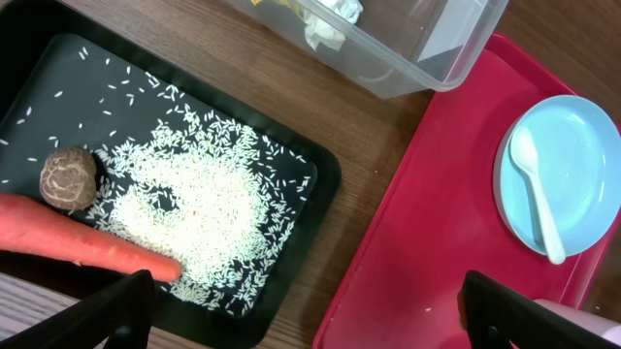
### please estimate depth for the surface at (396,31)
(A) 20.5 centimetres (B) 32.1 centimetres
B

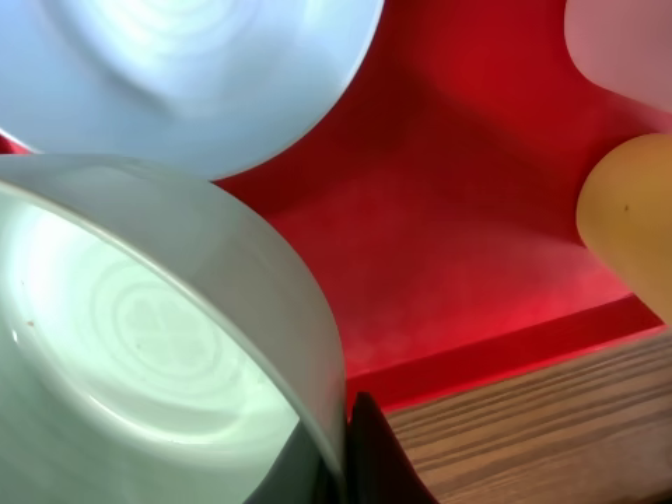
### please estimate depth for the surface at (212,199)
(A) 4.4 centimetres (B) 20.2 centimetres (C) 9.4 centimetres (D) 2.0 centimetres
C

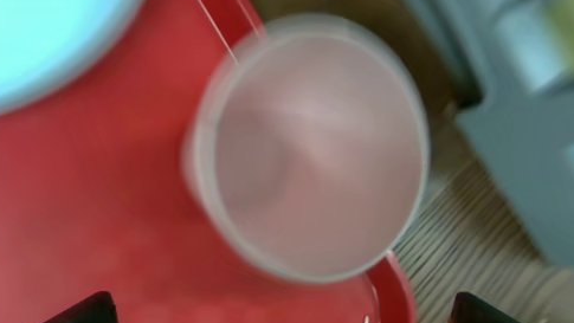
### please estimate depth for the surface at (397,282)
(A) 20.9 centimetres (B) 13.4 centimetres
A

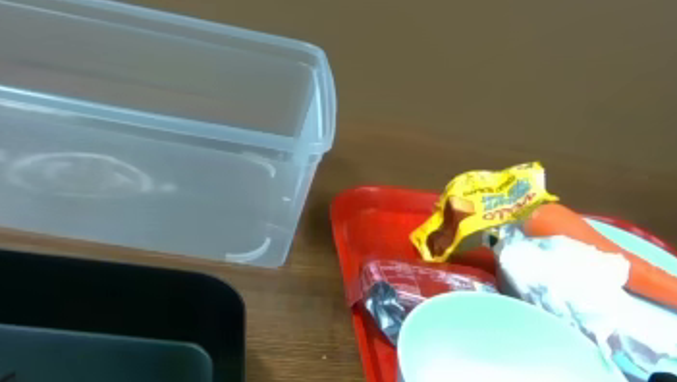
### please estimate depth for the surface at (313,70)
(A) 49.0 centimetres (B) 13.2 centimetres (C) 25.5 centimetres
A

